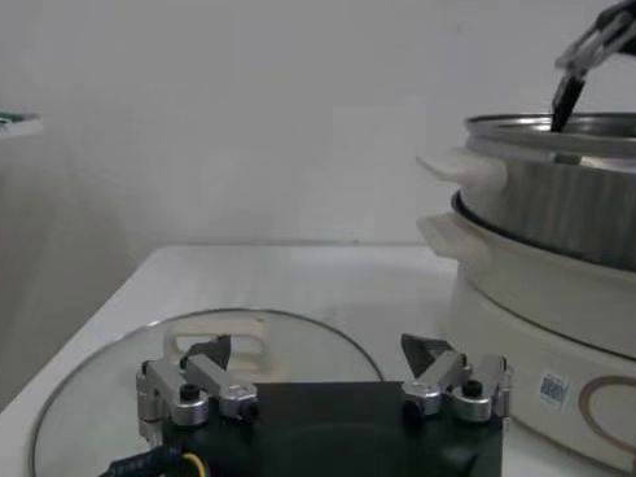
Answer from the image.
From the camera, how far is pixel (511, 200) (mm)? 295 mm
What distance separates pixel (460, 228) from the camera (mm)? 353 mm
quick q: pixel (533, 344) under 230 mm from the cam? No
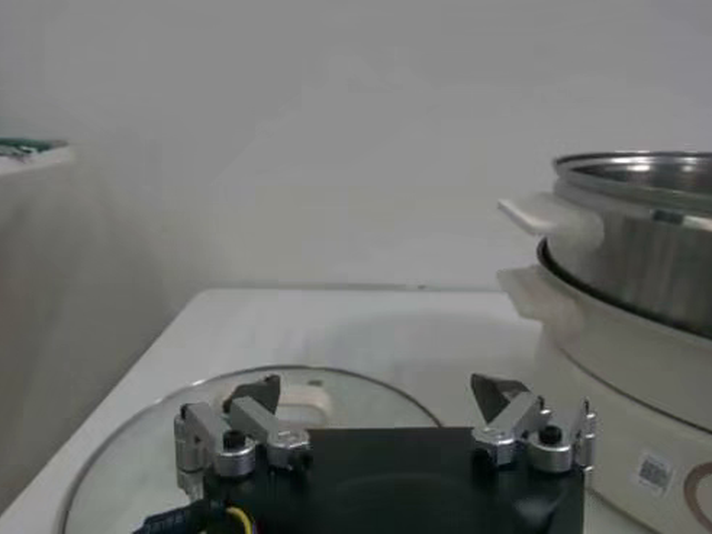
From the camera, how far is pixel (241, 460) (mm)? 156 mm
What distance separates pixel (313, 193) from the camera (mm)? 665 mm
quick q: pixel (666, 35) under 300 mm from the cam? No
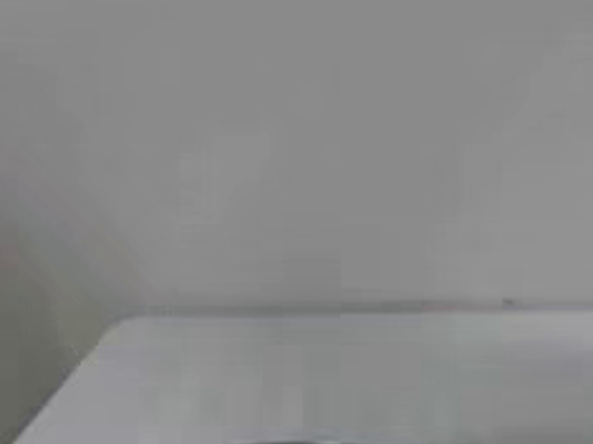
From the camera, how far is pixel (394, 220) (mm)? 670 mm
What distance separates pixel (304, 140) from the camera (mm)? 663 mm
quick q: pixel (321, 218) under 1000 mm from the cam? Yes
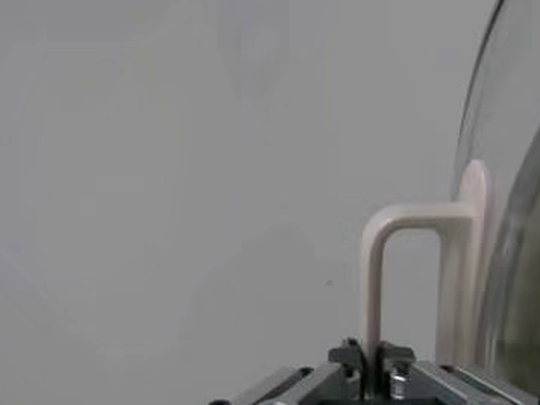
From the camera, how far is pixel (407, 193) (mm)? 512 mm
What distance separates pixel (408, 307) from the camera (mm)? 520 mm
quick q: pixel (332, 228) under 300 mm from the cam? No
